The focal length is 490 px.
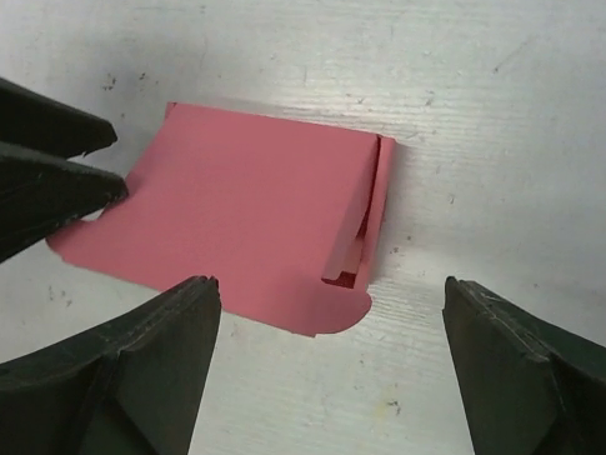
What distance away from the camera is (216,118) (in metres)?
0.261

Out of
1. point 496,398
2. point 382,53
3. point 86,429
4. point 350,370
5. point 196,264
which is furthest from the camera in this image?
point 350,370

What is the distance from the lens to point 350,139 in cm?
23.7

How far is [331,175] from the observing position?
228 mm

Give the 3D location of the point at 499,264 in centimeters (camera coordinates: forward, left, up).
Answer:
(24.2, -9.9, -1.8)

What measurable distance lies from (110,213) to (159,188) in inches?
1.00

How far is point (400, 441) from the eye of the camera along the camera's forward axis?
0.271 metres

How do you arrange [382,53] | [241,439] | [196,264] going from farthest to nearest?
1. [241,439]
2. [382,53]
3. [196,264]

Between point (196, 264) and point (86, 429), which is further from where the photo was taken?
point (196, 264)

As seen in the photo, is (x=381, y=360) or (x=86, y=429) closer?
(x=86, y=429)

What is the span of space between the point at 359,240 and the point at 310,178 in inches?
1.64

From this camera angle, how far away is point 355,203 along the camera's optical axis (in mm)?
222

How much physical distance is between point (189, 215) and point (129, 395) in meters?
0.147

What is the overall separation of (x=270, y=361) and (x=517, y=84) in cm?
20.4

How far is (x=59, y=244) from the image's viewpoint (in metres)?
0.236

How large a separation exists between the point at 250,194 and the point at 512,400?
0.526 ft

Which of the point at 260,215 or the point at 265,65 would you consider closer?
the point at 260,215

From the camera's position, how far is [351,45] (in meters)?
0.260

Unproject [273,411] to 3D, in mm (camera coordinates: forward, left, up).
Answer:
(298, 17, -109)

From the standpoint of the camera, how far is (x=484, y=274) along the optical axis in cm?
24.6

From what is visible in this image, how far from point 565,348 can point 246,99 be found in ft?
0.778

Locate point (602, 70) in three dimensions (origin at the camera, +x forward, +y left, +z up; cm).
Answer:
(21.6, -14.0, 7.3)

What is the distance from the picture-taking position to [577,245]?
228 millimetres
